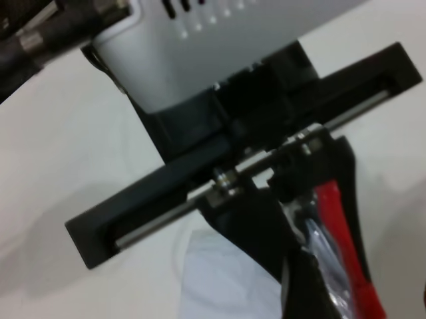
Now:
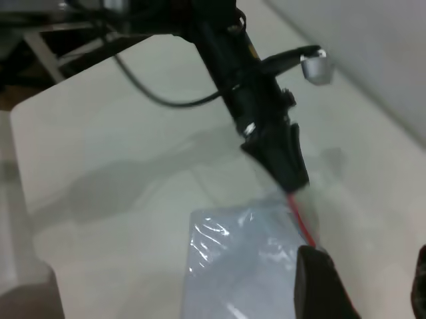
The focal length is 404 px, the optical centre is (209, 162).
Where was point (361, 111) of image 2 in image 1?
out of view
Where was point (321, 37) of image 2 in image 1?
out of view
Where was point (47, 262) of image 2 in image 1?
out of view
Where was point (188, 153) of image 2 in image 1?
hidden
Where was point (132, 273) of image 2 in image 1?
out of view
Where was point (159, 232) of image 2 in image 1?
[140, 268]
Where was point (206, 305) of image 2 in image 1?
out of view
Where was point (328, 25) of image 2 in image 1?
out of view
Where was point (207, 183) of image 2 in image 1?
hidden
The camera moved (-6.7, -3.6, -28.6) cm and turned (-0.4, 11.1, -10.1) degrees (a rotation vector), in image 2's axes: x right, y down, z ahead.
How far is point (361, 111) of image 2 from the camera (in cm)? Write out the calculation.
Match in image 1: out of view, so can't triangulate
Estimated depth: about 65.5 cm
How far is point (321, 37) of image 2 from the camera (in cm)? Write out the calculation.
Match in image 1: out of view, so can't triangulate
Estimated depth: about 73.3 cm
